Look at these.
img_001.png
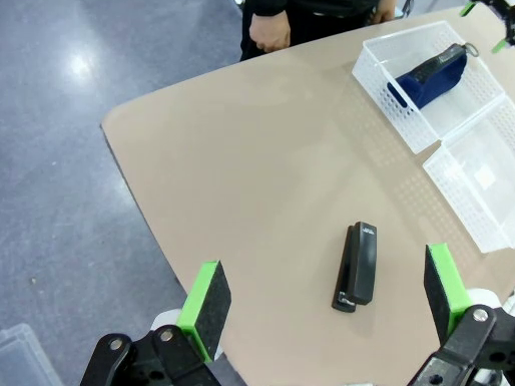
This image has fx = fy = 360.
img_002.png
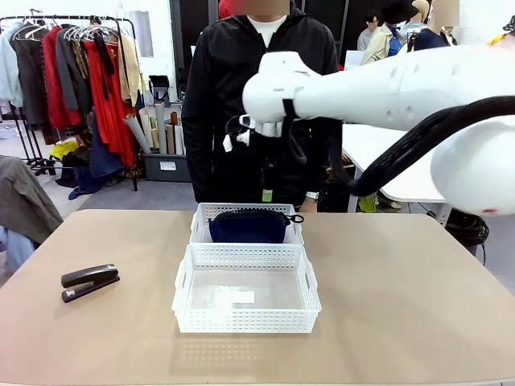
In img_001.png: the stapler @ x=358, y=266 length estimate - 4.8 in
